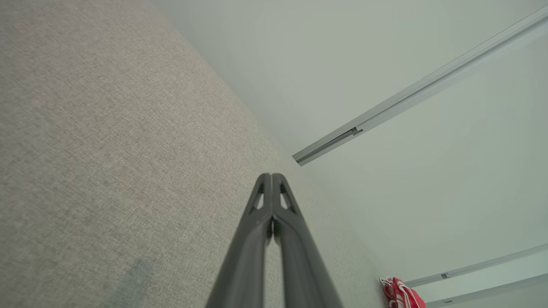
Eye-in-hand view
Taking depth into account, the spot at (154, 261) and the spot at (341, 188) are 78.7 cm apart.
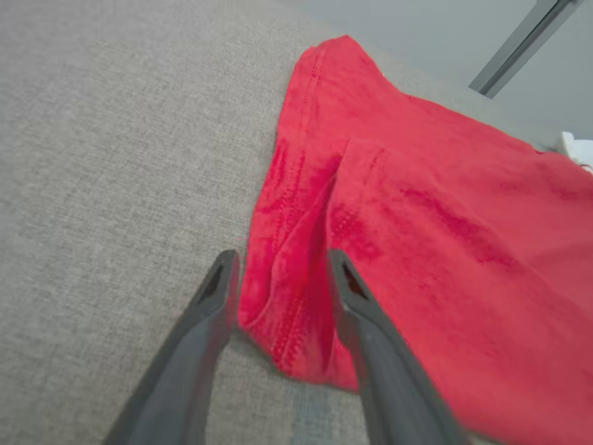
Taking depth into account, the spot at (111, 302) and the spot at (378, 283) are 9.9 cm apart.
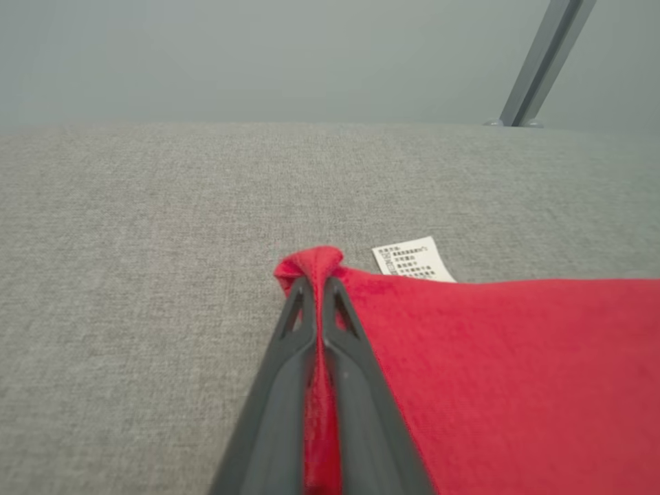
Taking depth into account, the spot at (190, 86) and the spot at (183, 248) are 38.1 cm apart.
